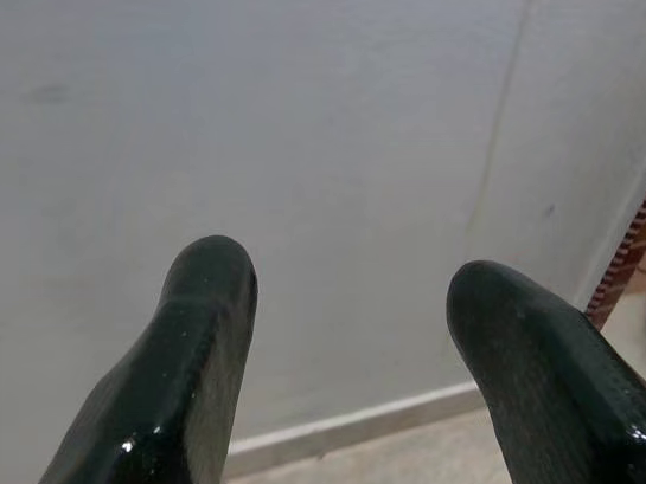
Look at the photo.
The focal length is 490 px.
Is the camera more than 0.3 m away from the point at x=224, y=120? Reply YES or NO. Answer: YES
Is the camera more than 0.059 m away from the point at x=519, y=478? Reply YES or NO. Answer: YES
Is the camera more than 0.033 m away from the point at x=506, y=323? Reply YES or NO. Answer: YES
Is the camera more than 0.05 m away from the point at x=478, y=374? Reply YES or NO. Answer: YES
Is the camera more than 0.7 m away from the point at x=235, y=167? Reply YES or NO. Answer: NO
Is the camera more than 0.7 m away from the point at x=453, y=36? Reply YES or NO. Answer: NO
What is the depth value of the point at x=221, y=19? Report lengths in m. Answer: 0.424 m
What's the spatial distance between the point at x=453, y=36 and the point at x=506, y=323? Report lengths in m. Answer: 0.496 m
